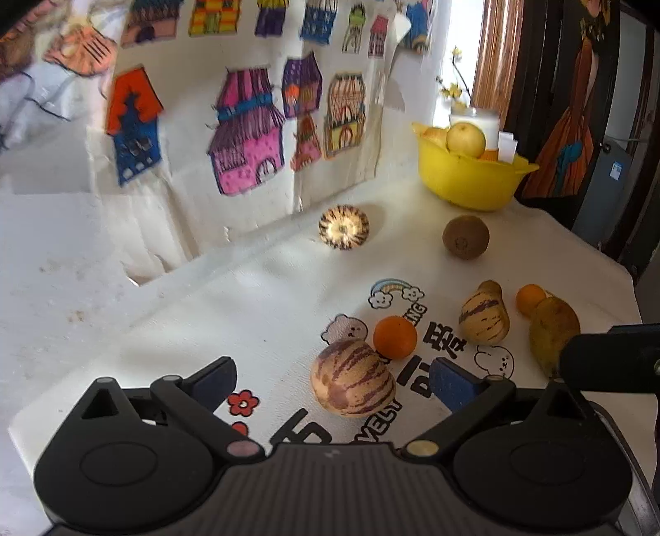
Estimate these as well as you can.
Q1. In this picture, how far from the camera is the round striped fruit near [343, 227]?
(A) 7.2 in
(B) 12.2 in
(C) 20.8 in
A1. B

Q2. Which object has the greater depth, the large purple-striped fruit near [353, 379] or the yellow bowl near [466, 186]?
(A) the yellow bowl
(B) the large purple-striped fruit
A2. A

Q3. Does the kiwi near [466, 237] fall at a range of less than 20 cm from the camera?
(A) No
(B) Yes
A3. A

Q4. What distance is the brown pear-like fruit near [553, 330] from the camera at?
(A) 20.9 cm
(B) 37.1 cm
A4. A

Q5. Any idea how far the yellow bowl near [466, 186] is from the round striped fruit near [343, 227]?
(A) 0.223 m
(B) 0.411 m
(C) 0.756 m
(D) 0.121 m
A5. A

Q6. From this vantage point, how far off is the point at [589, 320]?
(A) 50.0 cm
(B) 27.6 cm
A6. B

